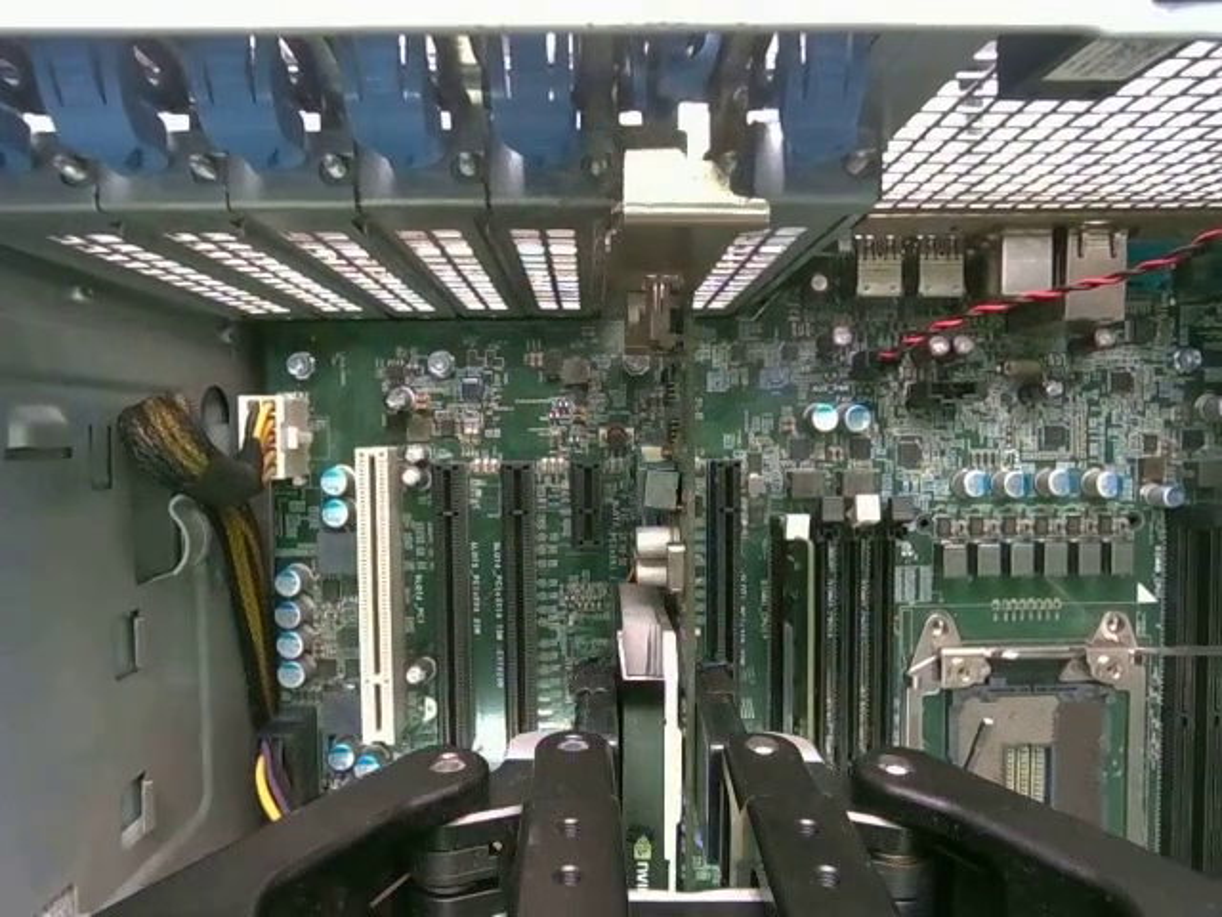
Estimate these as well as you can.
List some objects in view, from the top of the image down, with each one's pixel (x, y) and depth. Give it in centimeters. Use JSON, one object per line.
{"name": "blue plastic clip", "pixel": [686, 63], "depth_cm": 10.9}
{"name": "blue plastic clip", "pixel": [821, 81], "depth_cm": 10.4}
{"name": "blue plastic clip", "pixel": [241, 88], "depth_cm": 10.2}
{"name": "blue plastic clip", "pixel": [96, 94], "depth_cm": 10.2}
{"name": "blue plastic clip", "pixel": [533, 107], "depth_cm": 10.7}
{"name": "blue plastic clip", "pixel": [392, 109], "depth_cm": 10.5}
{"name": "blue silver capacitor", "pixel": [856, 417], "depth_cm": 22.3}
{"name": "black yellow cable bundle", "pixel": [163, 434], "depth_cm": 15.9}
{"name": "black PCI express slot", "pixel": [516, 478], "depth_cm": 22.0}
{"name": "black PCI express slot", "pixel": [724, 478], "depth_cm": 22.3}
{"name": "blue silver capacitor", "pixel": [337, 480], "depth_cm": 22.0}
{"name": "black PCI express slot", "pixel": [449, 488], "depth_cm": 22.1}
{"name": "black PCI express slot", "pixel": [587, 507], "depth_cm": 22.1}
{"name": "blue silver capacitor", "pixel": [338, 512], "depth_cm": 22.0}
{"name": "blue silver capacitor", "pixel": [294, 579], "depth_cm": 22.1}
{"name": "white PCI slot", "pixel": [380, 597], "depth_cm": 21.6}
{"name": "blue silver capacitor", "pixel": [291, 614], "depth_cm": 22.0}
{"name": "black PCI express slot", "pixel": [1192, 694], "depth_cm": 23.3}
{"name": "blue silver capacitor", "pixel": [342, 751], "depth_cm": 22.3}

